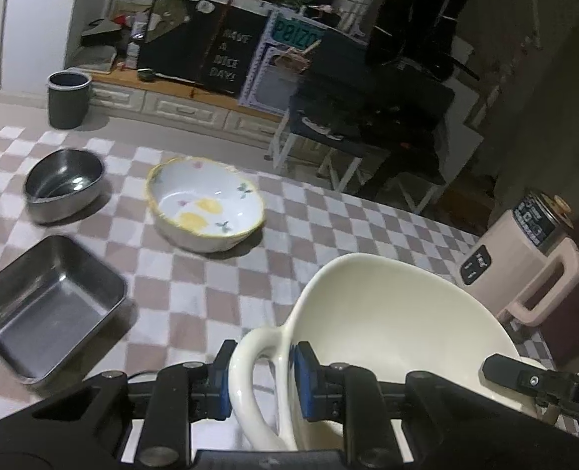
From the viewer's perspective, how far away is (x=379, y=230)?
583 mm

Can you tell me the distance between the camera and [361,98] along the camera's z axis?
174.6cm

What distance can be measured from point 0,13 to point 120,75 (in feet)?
2.718

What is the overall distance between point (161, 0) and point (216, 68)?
480 millimetres

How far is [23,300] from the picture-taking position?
0.267m

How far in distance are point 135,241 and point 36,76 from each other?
1891 mm

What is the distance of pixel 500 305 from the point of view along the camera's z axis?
1.708ft

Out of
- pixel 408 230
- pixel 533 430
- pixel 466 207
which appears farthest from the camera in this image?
pixel 466 207

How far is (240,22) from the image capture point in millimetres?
1627

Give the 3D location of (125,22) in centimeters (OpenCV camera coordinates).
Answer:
(-90.9, -124.2, 173.3)

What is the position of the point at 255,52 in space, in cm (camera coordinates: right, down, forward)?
(-15.8, -93.4, 173.1)

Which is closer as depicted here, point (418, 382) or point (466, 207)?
point (418, 382)

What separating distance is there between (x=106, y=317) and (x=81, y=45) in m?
2.050

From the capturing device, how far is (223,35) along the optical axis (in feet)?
5.480

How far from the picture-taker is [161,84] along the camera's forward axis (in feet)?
5.840

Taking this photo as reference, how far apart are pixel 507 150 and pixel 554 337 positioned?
1.310 metres

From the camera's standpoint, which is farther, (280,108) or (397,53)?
(280,108)

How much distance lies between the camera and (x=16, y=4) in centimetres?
122.7

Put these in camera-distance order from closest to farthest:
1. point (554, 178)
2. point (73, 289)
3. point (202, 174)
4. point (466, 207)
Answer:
point (73, 289) → point (202, 174) → point (554, 178) → point (466, 207)

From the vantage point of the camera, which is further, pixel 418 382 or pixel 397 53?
pixel 397 53

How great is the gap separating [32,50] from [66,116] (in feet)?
1.508

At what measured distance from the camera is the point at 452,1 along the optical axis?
59.64 inches

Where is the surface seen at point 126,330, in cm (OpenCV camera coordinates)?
(-14.4, 8.3, 30.1)
